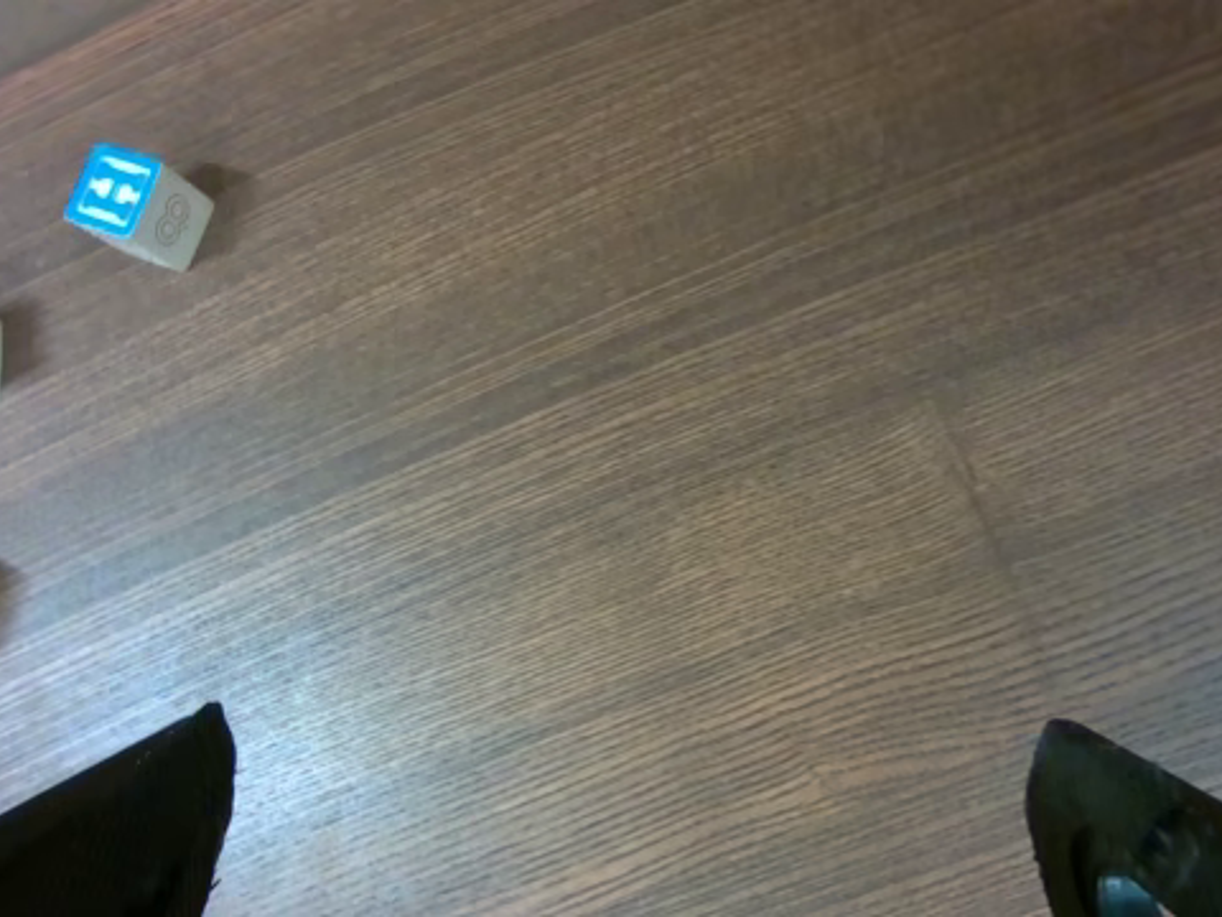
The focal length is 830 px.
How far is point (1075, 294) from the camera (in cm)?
26.1
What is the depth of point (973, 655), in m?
0.244
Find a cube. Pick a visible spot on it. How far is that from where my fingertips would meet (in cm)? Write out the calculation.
Where the fingertips would meet: pixel (629, 759), depth ≈ 9.5 cm
Cube: pixel (138, 207), depth ≈ 28.6 cm
Ahead = object depth − fingertip depth = 28.6 − 9.5 = 19.1 cm
Right of the fingertips ≈ -17.1 cm
Down from the fingertips ≈ -12.1 cm
Straight-line distance = √(ahead² + right² + down²) = √(19.1² + (-17.1)² + (-12.1)²) = 28.3 cm
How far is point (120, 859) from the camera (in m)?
0.075
